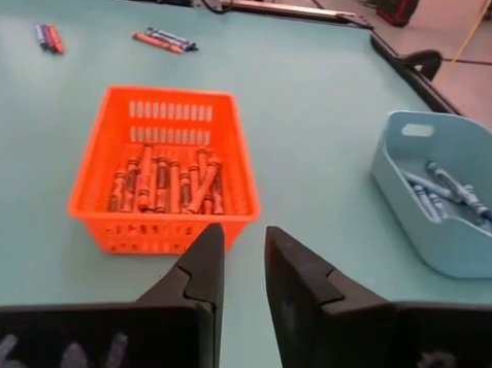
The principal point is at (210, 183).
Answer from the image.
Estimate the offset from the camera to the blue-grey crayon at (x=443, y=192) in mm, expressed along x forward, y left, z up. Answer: (315, -216, -7)
